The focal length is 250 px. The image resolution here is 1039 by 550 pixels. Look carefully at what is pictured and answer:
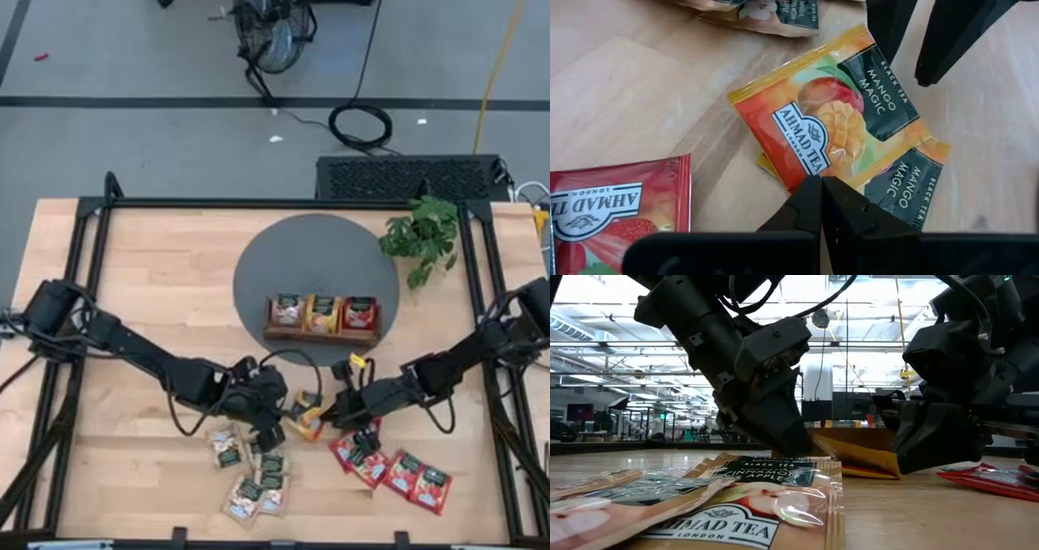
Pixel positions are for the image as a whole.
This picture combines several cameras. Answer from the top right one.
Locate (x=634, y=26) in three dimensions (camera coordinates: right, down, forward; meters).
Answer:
(-0.091, -0.063, 0.137)

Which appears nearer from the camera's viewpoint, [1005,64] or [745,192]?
[745,192]

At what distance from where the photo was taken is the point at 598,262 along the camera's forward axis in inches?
2.83

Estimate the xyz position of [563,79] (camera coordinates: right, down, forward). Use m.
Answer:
(-0.104, -0.027, 0.111)

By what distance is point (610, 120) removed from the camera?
10.5 centimetres

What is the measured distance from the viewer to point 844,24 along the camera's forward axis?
0.181 metres

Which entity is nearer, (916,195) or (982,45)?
(916,195)

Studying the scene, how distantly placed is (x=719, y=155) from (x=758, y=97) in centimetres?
3.0

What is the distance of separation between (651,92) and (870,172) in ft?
0.351

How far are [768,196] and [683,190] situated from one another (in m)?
0.032

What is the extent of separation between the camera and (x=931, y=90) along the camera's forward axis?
159 mm

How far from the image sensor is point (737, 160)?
0.348 ft

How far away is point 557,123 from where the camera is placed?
0.099 meters

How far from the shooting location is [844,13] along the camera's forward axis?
18.9 cm

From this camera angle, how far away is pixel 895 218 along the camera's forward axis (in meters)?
0.066

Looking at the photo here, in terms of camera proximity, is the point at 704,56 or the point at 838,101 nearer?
the point at 838,101

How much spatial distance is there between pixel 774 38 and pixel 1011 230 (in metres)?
0.161
